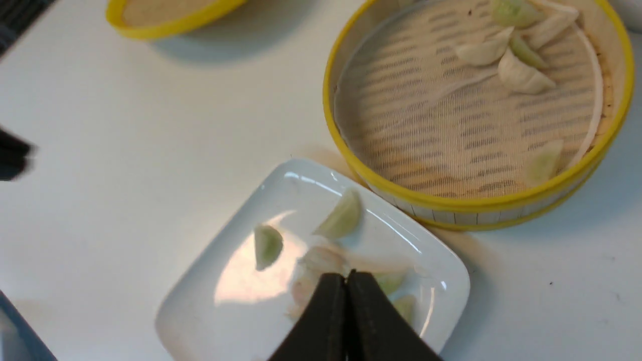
- What is the distance between the camera and the spot at (521, 61)?
- about 42 cm
- What's the depth of the spot at (360, 247) in this frame?
- about 43 cm
- Quick one: depth of the spot at (334, 97)?
- about 45 cm
- Depth-wise, the spot at (309, 28) or the spot at (37, 19): which comes first?
- the spot at (309, 28)
- By how much does the camera's distance to the spot at (301, 37) exceed its distance to the spot at (572, 303)?
- about 18 cm
